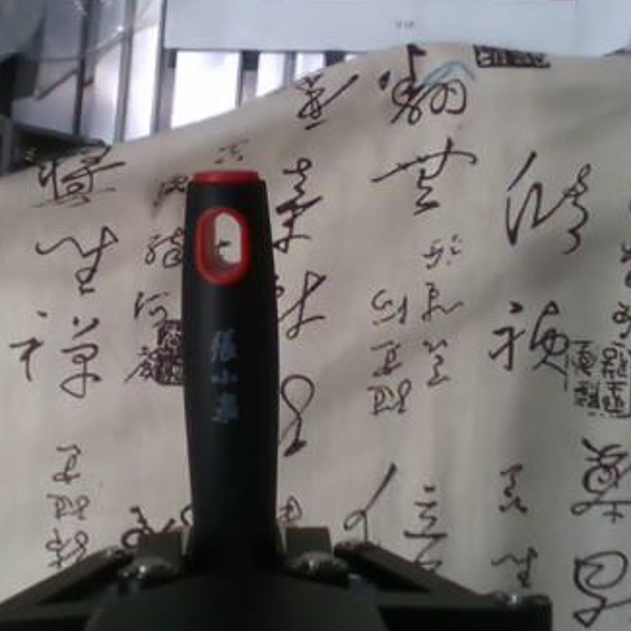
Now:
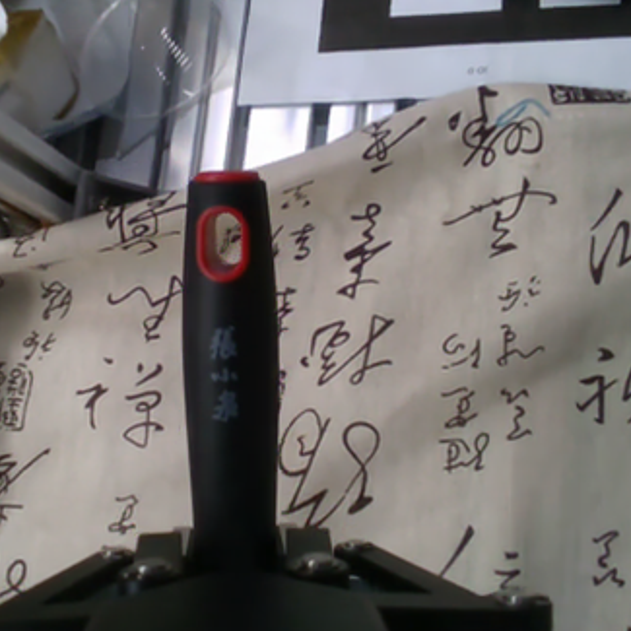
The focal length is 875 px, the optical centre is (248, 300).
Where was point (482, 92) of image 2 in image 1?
[411, 50]
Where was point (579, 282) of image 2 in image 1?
[496, 242]
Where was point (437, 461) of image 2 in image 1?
[365, 406]
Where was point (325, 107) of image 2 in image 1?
[254, 54]
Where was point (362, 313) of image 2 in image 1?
[295, 268]
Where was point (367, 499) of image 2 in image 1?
[302, 443]
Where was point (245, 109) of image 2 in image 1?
[172, 51]
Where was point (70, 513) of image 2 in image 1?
[11, 463]
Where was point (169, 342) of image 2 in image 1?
[105, 296]
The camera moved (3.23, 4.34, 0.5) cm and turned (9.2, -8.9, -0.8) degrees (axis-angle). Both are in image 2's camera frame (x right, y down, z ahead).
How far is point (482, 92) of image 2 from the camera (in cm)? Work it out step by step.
Same point in image 1: (411, 50)
Lens distortion: small
Corrected for the turn = (411, 50) rotated by (-9.2, 8.9, 0.8) degrees = (552, 193)
Shift in y = 193 - 92 = 101 px
Pixels from centre = 193 - 300 = -107 px
Depth = (focal length * move down - pixels from centre * move ahead) / shift = (875 * 4.34 - (-107) * 0.5) / 101 = (3797.5 - (-53.5)) / 101 = 3851 / 101 = 38.1 cm
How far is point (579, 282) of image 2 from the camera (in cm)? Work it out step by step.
Same point in image 1: (496, 242)
Lens distortion: small
Corrected for the turn = (496, 242) rotated by (-9.2, 8.9, 0.8) degrees = (652, 389)
Shift in y = 389 - 282 = 107 px
Pixels from centre = 389 - 300 = 89 px
Depth = (focal length * move down - pixels from centre * move ahead) / shift = (875 * 4.34 - 89 * 0.5) / 107 = (3797.5 - 44.5) / 107 = 3753 / 107 = 35.1 cm
